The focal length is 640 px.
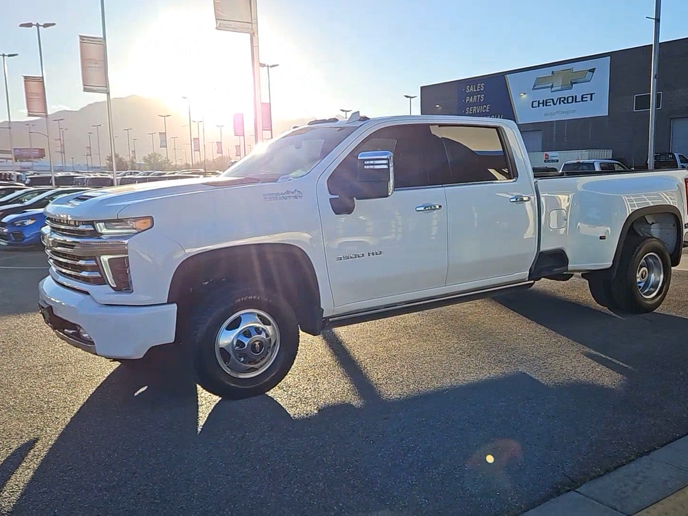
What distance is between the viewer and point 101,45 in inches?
1077

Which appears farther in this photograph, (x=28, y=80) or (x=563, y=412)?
(x=28, y=80)

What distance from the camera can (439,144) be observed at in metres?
5.60

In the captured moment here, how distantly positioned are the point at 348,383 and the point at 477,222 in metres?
1.80

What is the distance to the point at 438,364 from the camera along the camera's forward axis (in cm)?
538

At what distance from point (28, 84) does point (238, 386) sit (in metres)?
36.2

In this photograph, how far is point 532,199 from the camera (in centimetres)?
591

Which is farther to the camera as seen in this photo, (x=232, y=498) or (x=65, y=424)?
(x=65, y=424)

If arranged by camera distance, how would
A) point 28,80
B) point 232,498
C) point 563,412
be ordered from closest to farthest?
point 232,498
point 563,412
point 28,80

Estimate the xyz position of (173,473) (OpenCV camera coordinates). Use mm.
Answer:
(-953, 1209, 3662)

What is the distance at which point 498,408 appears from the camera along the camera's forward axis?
4.36 metres

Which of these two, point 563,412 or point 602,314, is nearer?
point 563,412

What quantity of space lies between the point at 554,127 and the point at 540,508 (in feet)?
149

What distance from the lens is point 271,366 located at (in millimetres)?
4767

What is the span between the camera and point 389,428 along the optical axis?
4118 millimetres

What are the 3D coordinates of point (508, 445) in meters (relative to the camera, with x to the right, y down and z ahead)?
(1.00, 1.13, 3.81)

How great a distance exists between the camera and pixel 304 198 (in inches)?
187

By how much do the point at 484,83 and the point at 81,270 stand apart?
4947cm

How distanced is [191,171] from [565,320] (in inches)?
1482

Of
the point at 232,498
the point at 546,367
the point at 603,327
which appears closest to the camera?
the point at 232,498

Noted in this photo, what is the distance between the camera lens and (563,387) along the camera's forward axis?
4702 millimetres

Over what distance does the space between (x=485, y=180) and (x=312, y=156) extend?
5.27 ft

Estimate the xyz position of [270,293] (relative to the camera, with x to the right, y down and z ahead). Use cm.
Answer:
(-54, 26, 473)
